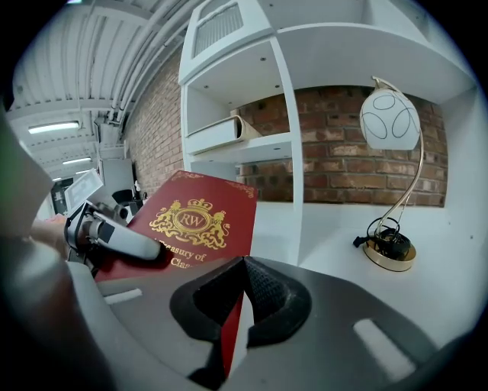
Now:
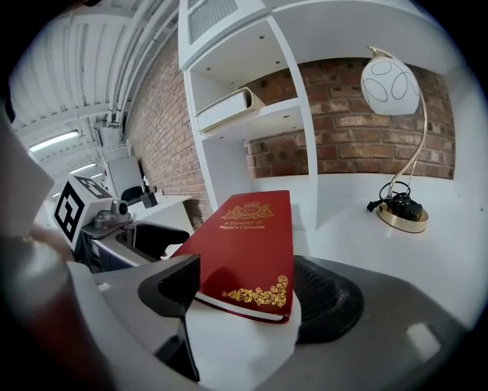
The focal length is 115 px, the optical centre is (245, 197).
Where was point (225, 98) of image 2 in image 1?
[216, 124]
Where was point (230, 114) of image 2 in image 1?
[218, 142]
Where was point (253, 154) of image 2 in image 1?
[244, 176]
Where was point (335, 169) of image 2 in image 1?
[325, 198]
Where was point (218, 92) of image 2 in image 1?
[214, 112]
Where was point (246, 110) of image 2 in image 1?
[235, 140]
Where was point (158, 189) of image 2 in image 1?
[148, 196]
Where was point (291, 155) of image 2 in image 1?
[282, 180]
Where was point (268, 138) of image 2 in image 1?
[260, 162]
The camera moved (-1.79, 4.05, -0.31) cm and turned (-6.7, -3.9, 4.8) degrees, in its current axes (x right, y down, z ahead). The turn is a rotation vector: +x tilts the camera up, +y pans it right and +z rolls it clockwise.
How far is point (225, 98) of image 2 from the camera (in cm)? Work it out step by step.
Same point in image 1: (216, 124)
Lens distortion: too large to triangulate
Depth ~ 19.9 cm
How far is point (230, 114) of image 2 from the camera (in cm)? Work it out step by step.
Same point in image 1: (218, 142)
Lens distortion: too large to triangulate
Depth ~ 20.7 cm
